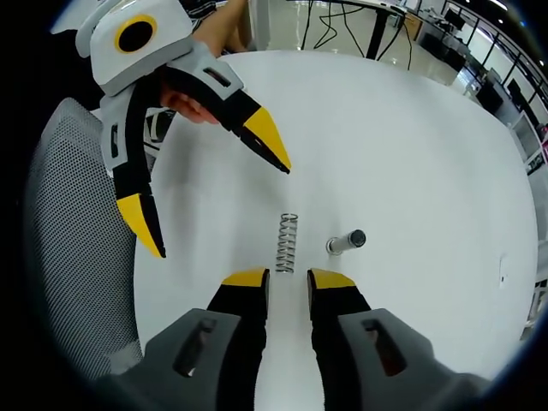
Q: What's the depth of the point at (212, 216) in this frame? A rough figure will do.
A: Estimated at 17 centimetres.
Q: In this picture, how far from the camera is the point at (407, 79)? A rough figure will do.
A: It's 27 centimetres away.
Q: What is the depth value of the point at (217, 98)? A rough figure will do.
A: It's about 10 centimetres away.
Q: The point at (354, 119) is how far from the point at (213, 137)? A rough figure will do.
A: Straight line: 19 centimetres.
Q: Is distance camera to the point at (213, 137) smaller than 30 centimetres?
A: yes
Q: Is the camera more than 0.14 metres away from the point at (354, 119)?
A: yes
